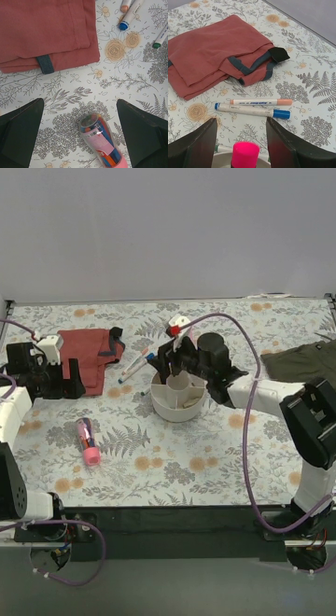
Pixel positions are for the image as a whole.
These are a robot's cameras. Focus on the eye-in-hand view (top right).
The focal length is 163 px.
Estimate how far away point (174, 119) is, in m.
0.31
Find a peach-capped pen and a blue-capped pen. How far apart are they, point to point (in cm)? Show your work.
Peach-capped pen: pixel (261, 102), depth ~ 32.0 cm
Blue-capped pen: pixel (251, 110), depth ~ 30.8 cm
Offset across the image ~ 2.7 cm
Depth offset = 32.0 - 30.8 = 1.2 cm
Total distance = sqrt(offset across the image**2 + depth offset**2) = sqrt(2.7**2 + 1.2**2) = 3.0 cm
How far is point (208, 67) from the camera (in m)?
0.35
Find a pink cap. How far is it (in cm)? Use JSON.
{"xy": [244, 159], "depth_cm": 15.5}
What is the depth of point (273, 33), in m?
0.44
